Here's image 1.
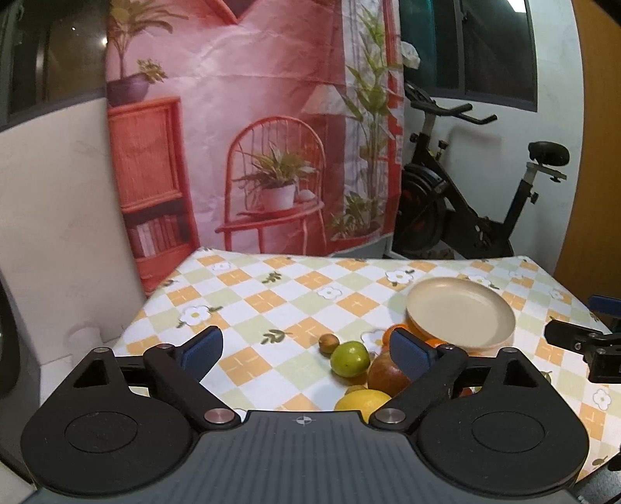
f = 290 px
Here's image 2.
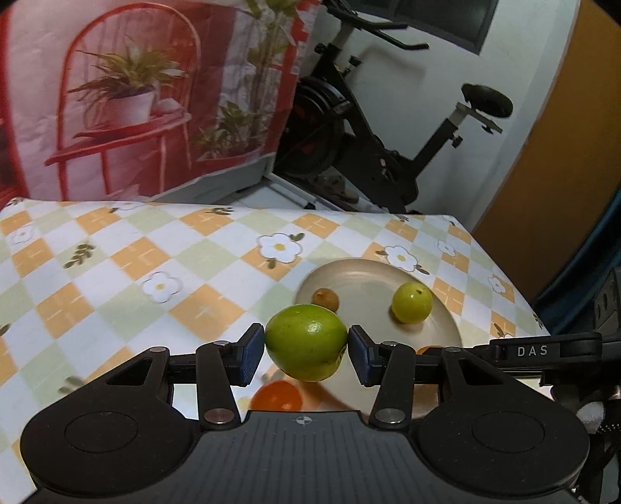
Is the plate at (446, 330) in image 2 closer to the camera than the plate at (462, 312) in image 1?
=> yes
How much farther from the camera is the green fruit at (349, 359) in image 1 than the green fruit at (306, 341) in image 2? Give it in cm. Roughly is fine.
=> 19 cm
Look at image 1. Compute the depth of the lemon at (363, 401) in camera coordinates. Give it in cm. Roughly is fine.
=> 26 cm
